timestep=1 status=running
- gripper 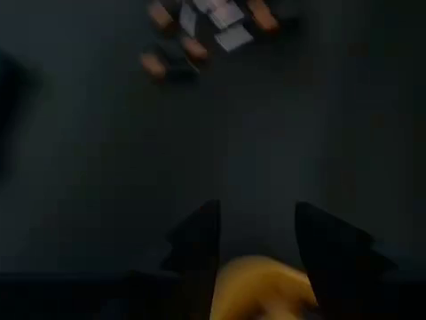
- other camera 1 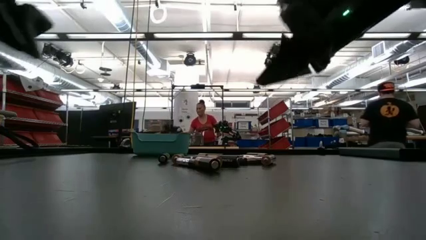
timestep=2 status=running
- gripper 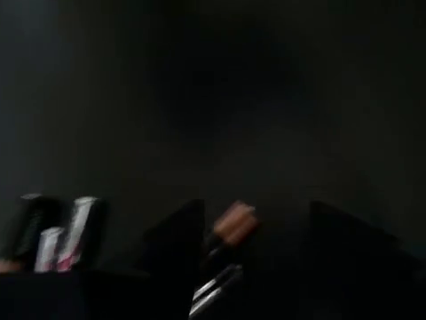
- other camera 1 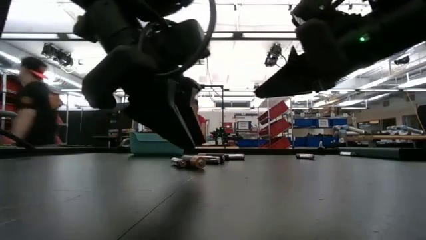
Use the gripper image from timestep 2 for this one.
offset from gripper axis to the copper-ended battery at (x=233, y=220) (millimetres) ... 9 to the left, 13 down
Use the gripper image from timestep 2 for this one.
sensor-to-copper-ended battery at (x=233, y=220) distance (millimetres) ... 129
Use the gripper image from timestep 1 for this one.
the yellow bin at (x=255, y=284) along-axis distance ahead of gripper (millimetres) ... 57
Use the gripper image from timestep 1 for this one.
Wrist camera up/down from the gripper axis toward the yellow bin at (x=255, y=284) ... down
